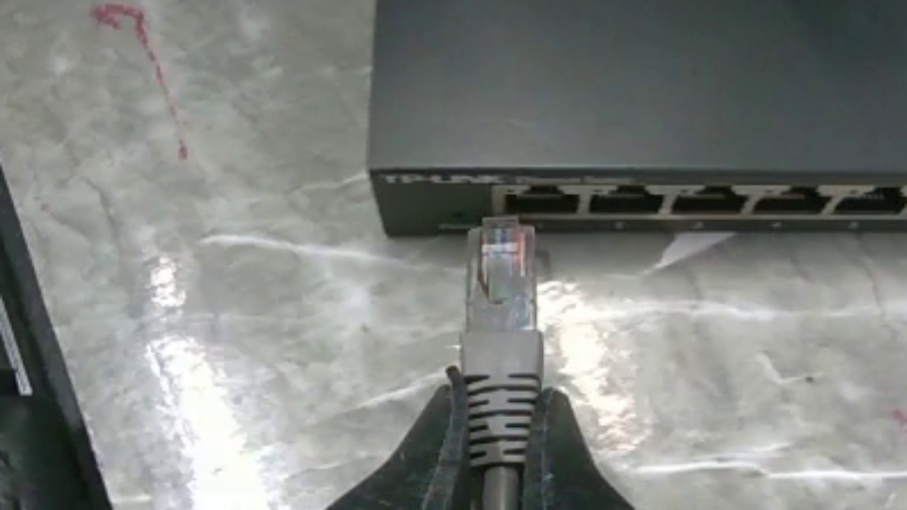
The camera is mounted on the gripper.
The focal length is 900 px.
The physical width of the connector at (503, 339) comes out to 0.013 meters.
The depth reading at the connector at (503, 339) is 0.146 meters.
